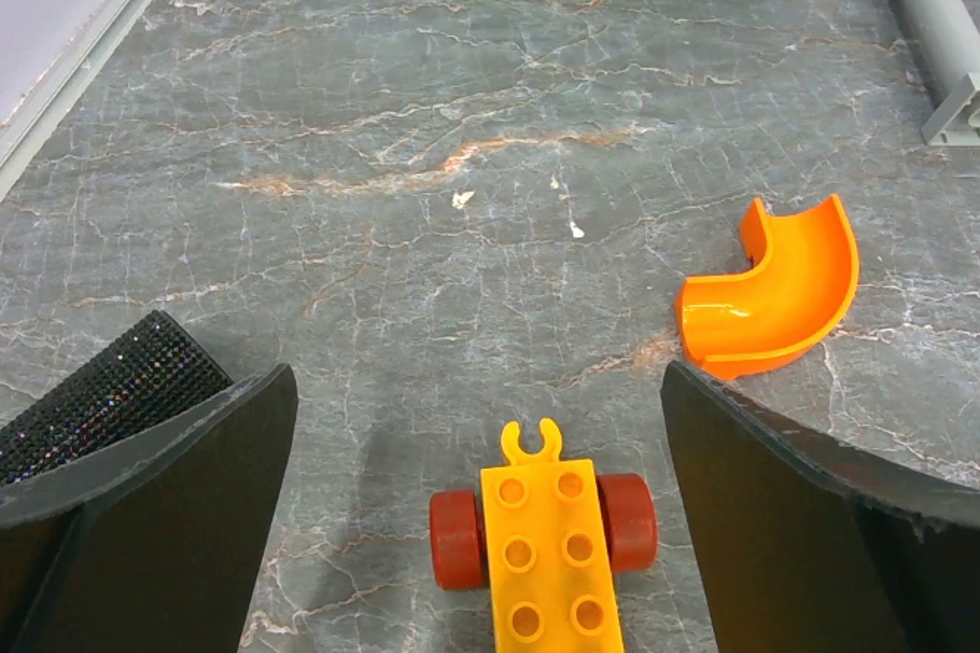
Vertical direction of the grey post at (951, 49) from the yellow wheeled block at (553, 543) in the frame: up
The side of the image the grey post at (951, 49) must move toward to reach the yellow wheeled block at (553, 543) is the left.
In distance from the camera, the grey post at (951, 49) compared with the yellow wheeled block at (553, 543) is farther.
